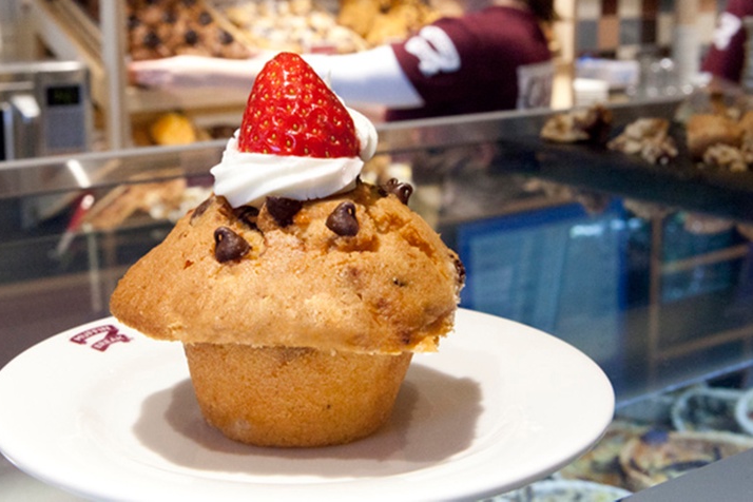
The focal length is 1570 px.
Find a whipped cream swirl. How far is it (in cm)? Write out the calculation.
Location: (289, 171)
Edge pixels: (215, 186), (373, 154)
Span in the image = √((373 - 215)² + (186 - 154)²) = 161 px
Actual span ≈ 4.7 cm
Distance from the camera = focal length · actual span / span in the image = 1570 · 4.7 / 161 = 45.8 cm
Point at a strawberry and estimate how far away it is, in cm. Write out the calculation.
Location: (295, 114)
Edge pixels: (252, 90), (360, 150)
Span in the image = √((360 - 252)² + (150 - 90)²) = 124 px
Actual span ≈ 3.6 cm
Distance from the camera = focal length · actual span / span in the image = 1570 · 3.6 / 124 = 45.6 cm
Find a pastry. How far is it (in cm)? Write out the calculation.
Location: (297, 274)
Edge pixels: (291, 445), (304, 62)
Span in the image = √((304 - 291)² + (445 - 62)²) = 383 px
Actual span ≈ 11.1 cm
Distance from the camera = focal length · actual span / span in the image = 1570 · 11.1 / 383 = 45.5 cm
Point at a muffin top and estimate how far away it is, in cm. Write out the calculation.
Location: (297, 276)
Edge pixels: (117, 286), (462, 270)
Span in the image = √((462 - 117)² + (286 - 270)²) = 345 px
Actual span ≈ 9.9 cm
Distance from the camera = focal length · actual span / span in the image = 1570 · 9.9 / 345 = 45.1 cm
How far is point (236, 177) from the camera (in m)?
0.462
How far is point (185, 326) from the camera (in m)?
0.443
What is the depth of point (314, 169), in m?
0.458
